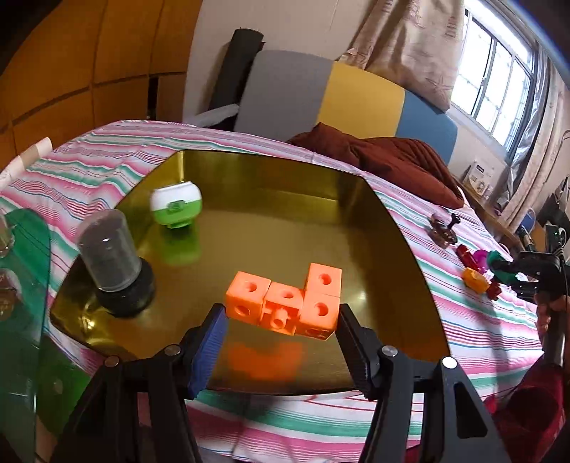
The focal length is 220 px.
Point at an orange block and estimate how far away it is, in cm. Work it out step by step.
Location: (246, 291)
Edges: (239, 320), (252, 274)
Span in the image = sqrt((252 - 239)^2 + (320 - 274)^2) = 48 px
Physical span ≈ 2.6 cm
Distance from the camera = focal length * physical span / span in the image = 220 * 2.6 / 48 = 11.9 cm
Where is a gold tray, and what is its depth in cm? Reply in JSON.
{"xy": [274, 216], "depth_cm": 26.6}
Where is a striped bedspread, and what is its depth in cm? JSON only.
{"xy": [331, 428], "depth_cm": 11.3}
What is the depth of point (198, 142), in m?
0.409
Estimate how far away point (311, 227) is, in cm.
26.5
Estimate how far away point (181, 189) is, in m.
0.180
